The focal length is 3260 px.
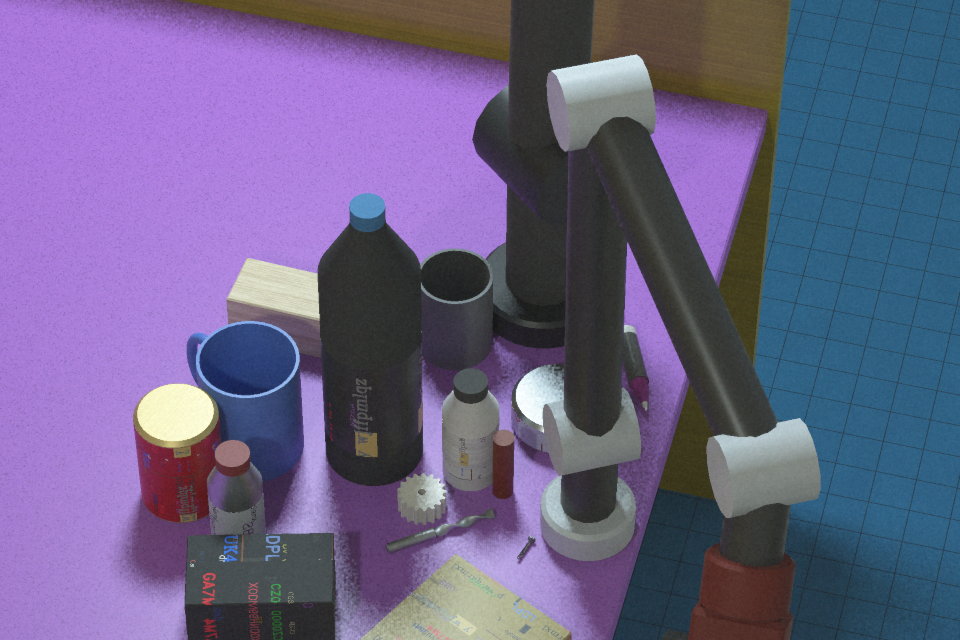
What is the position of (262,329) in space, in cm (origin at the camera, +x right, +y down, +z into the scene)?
(-19.3, 0.8, 289.0)

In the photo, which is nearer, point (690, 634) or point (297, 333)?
point (690, 634)

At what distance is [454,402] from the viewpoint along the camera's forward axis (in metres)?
2.843

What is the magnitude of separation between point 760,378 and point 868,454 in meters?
0.165

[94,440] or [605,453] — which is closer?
[605,453]

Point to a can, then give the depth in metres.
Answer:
(176, 450), 2.801 metres

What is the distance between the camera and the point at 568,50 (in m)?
2.782

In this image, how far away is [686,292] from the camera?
8.081 feet

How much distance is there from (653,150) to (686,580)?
119.9 cm

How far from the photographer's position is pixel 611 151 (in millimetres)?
2487

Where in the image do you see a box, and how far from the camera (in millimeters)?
[260, 587], 2743 millimeters

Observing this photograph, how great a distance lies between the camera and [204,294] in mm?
3067

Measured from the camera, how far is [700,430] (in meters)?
3.615

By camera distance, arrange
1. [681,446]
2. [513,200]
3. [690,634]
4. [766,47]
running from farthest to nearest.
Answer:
1. [681,446]
2. [766,47]
3. [513,200]
4. [690,634]

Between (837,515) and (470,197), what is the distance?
2.455ft

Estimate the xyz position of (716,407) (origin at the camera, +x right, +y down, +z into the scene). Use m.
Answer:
(0.178, 0.066, 2.452)

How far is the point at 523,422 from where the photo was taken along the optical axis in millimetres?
2920

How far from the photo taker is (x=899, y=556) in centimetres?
364.0

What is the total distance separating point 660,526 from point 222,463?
1.003 metres
